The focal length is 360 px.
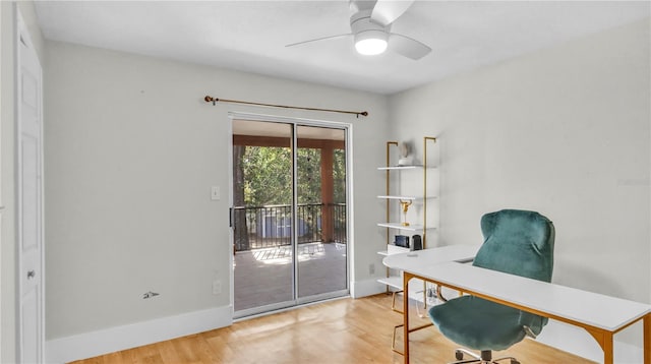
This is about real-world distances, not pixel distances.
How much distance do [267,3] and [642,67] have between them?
8.31ft

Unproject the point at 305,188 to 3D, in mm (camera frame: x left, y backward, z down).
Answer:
(226, -4105, 75)

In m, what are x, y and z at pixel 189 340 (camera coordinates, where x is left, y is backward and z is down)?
(1.18, -3.13, 1.38)

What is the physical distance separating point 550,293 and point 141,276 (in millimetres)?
2999

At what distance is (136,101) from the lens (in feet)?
10.0

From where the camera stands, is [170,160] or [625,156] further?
[170,160]

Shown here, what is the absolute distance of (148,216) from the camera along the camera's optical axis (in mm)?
3100

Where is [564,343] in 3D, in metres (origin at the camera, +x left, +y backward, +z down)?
(-1.87, -2.82, 1.26)

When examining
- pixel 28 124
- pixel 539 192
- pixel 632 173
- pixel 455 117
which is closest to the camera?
pixel 28 124

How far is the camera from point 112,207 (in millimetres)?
2955

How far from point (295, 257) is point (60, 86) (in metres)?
2.63

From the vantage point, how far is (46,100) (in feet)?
8.87

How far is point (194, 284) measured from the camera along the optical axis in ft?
10.8

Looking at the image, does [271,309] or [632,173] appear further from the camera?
[271,309]

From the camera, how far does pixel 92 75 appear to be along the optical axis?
288 cm

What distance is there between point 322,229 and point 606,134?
2.80 metres

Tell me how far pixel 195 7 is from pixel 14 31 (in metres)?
0.97

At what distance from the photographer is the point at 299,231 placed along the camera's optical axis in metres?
4.07

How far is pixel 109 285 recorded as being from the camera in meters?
2.94

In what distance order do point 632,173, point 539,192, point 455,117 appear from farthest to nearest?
1. point 455,117
2. point 539,192
3. point 632,173

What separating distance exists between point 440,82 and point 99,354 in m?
4.02

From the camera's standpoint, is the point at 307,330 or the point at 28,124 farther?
the point at 307,330

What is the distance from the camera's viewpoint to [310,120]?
4008mm
